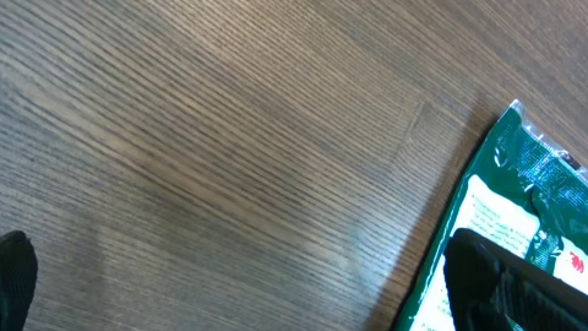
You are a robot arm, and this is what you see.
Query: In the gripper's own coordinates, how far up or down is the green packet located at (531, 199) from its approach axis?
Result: In the gripper frame, the vertical correction needed to align with the green packet located at (531, 199) is 69 millimeters down.
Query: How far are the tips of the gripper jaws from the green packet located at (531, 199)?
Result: About 207 millimeters from the green packet located at (531, 199).
